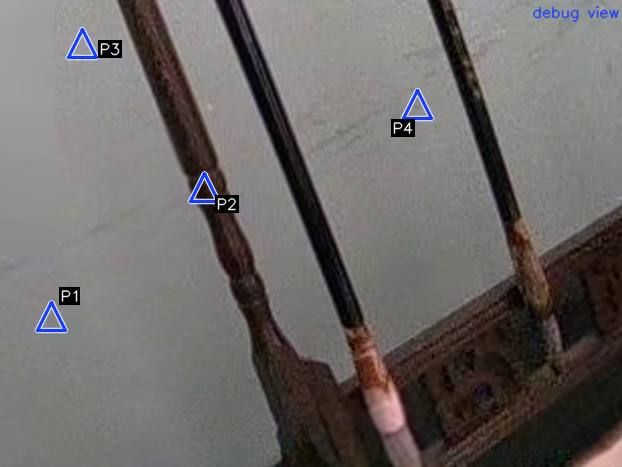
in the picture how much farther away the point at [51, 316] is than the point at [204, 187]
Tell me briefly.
About 13.9cm further away.
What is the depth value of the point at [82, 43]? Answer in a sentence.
The point at [82, 43] sits about 38.4cm away.
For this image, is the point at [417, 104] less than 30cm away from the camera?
no
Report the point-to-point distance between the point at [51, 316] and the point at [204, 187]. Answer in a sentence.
It comes to 18.1cm.
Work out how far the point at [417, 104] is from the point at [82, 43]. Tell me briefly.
Around 20.3cm, point to point.
